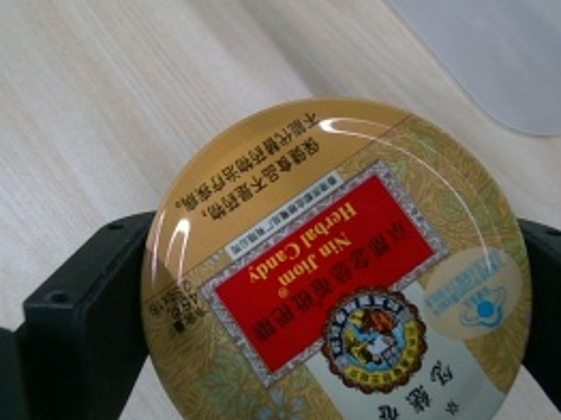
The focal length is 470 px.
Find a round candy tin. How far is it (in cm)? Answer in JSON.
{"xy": [335, 277], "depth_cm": 7.1}
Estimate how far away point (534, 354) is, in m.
0.081
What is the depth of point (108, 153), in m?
0.163
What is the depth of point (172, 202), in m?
0.073
